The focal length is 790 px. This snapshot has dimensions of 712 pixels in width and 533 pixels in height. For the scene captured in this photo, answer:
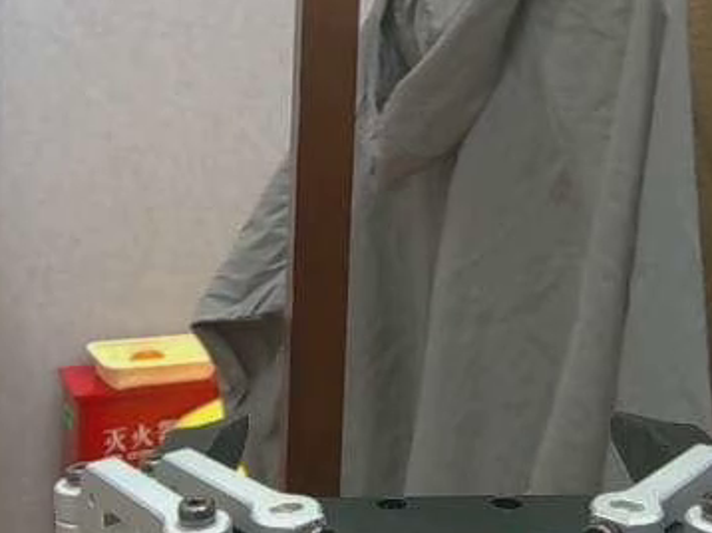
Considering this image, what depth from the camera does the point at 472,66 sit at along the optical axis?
1.573 ft

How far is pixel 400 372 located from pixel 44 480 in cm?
152.4

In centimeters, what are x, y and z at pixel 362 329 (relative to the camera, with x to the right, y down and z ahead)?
(0.6, 5.0, 63.2)

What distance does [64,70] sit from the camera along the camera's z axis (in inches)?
70.49

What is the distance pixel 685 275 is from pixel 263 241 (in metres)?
0.508

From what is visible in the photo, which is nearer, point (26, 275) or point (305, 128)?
point (305, 128)

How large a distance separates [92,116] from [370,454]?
1448 millimetres

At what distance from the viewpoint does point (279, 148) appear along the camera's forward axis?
194.9 centimetres

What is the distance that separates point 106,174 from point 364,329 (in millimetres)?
1397

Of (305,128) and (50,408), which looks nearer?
(305,128)

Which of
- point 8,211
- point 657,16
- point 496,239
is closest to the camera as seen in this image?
point 657,16

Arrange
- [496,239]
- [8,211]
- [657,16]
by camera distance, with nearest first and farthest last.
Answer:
[657,16], [496,239], [8,211]

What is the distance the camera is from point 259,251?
2.622ft

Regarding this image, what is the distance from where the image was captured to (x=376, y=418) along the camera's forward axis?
625mm

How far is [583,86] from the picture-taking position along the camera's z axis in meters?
0.423

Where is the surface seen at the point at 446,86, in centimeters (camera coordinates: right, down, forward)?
(5.7, -11.3, 48.8)

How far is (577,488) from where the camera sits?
1.230 feet

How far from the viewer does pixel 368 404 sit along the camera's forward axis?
63.1 cm

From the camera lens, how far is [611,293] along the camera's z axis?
1.200 ft

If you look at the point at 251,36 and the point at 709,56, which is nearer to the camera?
the point at 709,56

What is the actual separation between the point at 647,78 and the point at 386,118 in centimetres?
19.7

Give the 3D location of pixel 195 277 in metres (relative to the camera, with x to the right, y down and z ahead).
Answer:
(-0.403, 0.027, 2.004)

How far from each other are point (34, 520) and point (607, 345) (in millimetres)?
1865
